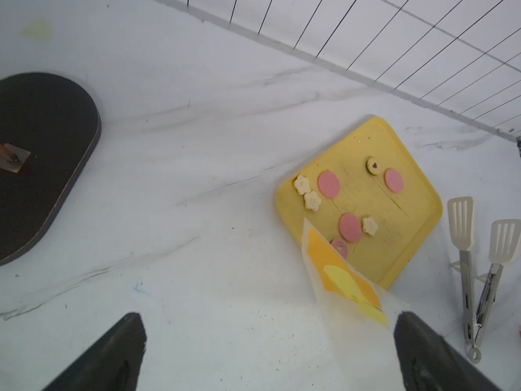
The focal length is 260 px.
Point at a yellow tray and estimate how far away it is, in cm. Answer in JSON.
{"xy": [406, 213], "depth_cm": 48.3}
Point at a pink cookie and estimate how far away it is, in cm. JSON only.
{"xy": [351, 231], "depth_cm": 42.5}
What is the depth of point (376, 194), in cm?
47.1
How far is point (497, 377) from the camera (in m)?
0.446
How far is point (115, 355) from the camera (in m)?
0.078
